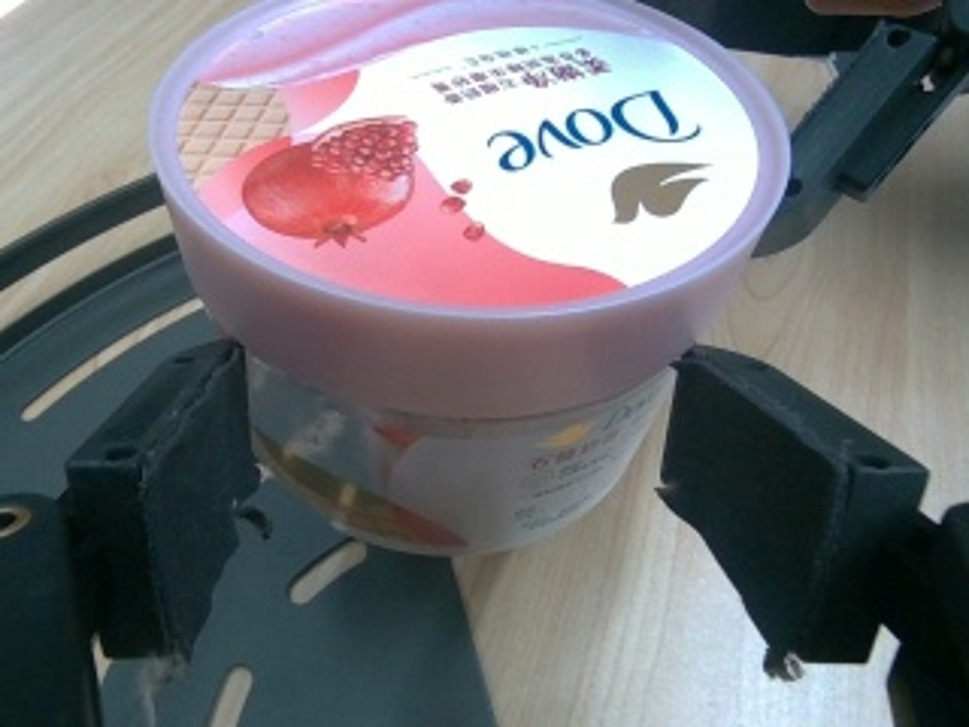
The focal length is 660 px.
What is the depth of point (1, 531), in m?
0.065
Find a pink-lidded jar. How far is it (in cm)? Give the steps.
Pixel: (473, 180)
Edge pixels: (192, 277), (734, 277)
Size in the image = 734 − 192 = 542 px
Actual size ≈ 6.8 cm
Depth = focal length × actual size ÷ size in the image = 660 × 6.8 ÷ 542 = 8.3 cm
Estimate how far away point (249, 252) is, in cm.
7.6
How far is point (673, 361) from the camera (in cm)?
8.7
